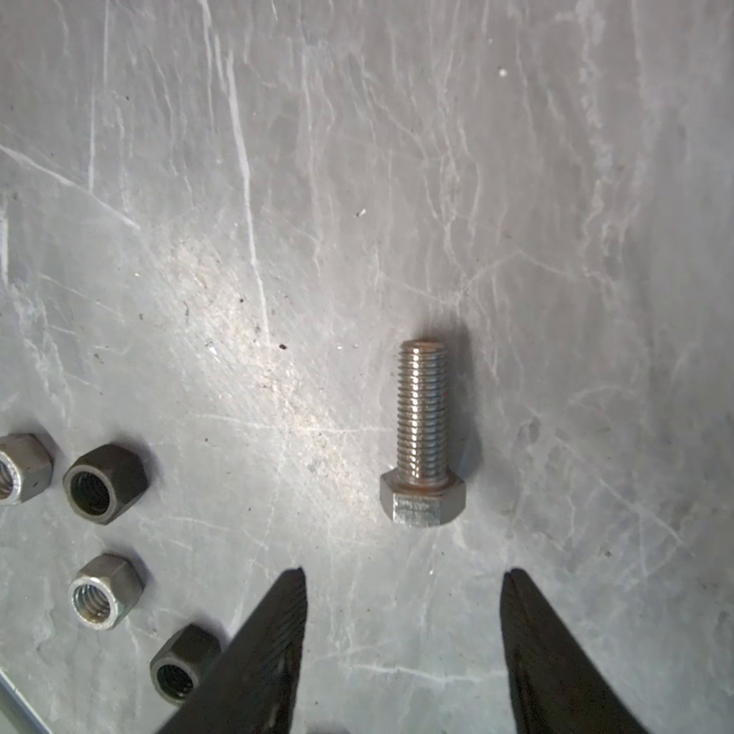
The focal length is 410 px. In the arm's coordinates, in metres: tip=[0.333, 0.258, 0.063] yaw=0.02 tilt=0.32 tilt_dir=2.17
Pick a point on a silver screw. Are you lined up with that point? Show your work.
Silver screw: pixel (422, 432)
Where the gripper would land: (414, 524)
Gap right in the image ≈ 0.001 m
Gap up in the image ≈ 0.024 m
Image right, in the arm's axes = (cos(yaw), sin(yaw)) = (cos(0.02), sin(0.02)) = (1.000, 0.020)
Image up, in the arm's axes = (-sin(yaw), cos(yaw)) = (-0.020, 1.000)
Move = gap right × image right + gap up × image up = 0.001 × (1.000, 0.020) + 0.024 × (-0.020, 1.000) = (0.001, 0.024) m
Target = tip + move = (0.333, 0.258) + (0.001, 0.024) = (0.334, 0.282) m
Distance to move = √(0.001² + 0.024²) = 0.024 m
Lined up (within 0.02 m)? 0.024 ≥ 0.02, so no
